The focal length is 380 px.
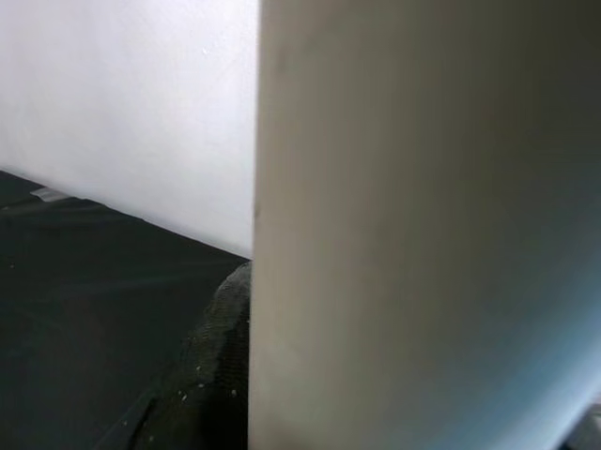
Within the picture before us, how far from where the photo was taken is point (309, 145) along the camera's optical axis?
4.2cm

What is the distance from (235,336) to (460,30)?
56 mm

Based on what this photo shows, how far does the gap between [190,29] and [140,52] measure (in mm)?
79

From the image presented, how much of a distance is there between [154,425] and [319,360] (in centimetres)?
2.6

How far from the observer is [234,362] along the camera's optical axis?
2.55 inches

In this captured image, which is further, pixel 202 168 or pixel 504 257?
pixel 202 168

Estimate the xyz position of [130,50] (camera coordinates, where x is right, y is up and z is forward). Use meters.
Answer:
(-0.207, 0.210, 0.457)

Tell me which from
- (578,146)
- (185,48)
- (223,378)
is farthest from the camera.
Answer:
(185,48)

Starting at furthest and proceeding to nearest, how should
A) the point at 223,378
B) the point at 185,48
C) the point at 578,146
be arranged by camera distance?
the point at 185,48 > the point at 223,378 > the point at 578,146

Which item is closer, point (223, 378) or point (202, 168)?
point (223, 378)

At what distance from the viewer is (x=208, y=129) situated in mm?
461

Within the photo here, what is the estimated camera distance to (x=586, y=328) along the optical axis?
4.5cm

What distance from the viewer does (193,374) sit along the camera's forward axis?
6.3 cm

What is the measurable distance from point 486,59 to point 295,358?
4.3 centimetres

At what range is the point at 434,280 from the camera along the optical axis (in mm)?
44

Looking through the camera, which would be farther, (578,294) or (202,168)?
(202,168)

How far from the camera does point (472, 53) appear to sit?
36 mm

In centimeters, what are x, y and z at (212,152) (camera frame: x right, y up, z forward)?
(-11.2, 9.0, 47.2)

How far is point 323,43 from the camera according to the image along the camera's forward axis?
40 millimetres

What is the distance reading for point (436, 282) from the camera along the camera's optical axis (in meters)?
0.04

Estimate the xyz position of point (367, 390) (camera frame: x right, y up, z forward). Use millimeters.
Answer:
(9, -22, 52)

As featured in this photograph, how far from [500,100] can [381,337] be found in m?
0.03

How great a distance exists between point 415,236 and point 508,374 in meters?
0.02
